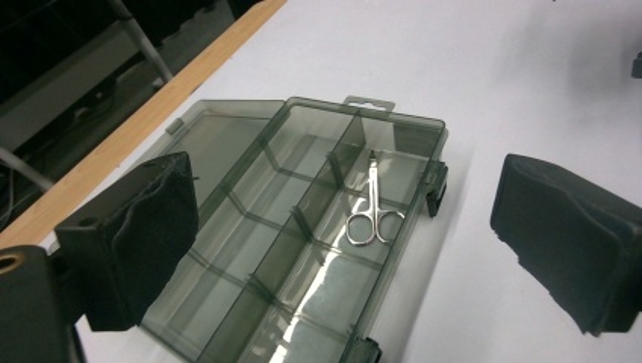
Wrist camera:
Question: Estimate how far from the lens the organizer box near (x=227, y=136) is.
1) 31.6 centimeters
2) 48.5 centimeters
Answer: 1

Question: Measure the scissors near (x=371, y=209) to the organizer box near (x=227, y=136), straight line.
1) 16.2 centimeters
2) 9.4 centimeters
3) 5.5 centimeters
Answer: 1

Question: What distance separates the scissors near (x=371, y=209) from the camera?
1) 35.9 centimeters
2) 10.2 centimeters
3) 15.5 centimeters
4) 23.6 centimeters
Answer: 4

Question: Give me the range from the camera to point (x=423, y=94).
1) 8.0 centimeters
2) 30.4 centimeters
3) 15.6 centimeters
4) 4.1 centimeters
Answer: 2

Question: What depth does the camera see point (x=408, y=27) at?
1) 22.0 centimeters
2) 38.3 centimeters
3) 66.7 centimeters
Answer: 2

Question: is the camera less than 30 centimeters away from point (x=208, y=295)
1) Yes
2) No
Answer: 1

